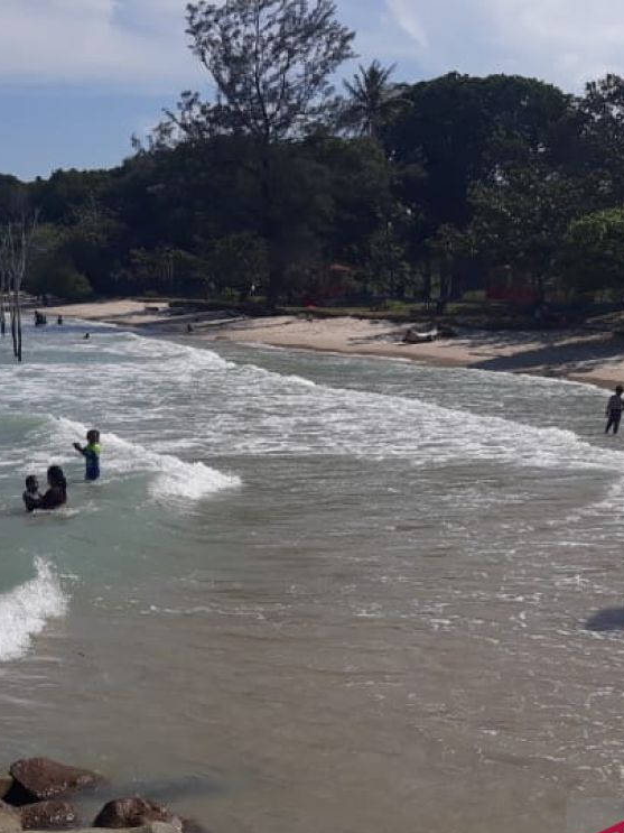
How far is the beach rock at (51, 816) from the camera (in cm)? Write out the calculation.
Endpoints: (19, 818), (76, 813)
True size: about 33.1 cm
Size in pixels = sqrt((76 - 19)^2 + (818 - 813)^2) = 57 px
Focal length: about 1190 px
Distance from the camera = focal length * true size / size in pixels = 1190 * 33.1 / 57 = 691.0 cm
